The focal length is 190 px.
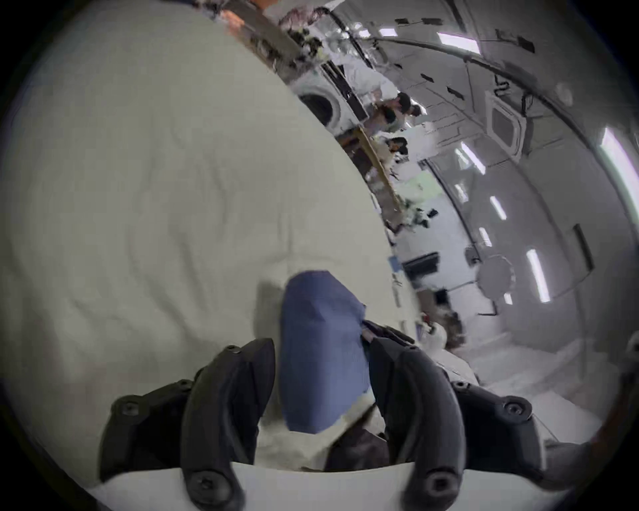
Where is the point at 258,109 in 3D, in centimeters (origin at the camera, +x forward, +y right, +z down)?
(27.3, -11.4, -27.2)

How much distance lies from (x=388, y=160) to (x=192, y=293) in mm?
2726

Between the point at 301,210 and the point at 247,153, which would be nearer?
the point at 247,153

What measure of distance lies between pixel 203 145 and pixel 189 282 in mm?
141

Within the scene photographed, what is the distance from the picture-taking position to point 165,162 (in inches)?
4.38

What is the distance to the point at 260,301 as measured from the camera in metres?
0.17

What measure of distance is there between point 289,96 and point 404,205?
4.30 m

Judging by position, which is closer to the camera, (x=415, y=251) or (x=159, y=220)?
(x=159, y=220)

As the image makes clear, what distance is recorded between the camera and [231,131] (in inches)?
7.60

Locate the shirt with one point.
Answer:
[322,350]

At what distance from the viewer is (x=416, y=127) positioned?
5.23 meters

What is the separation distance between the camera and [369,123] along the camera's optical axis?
75.45 inches

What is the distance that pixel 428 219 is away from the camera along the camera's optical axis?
3.82 m

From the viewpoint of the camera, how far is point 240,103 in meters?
0.23

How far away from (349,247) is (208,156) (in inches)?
13.14

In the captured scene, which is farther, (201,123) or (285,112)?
(285,112)

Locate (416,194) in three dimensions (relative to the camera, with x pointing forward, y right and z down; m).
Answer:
(4.698, 2.698, -1.729)

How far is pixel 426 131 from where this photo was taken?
5020 millimetres
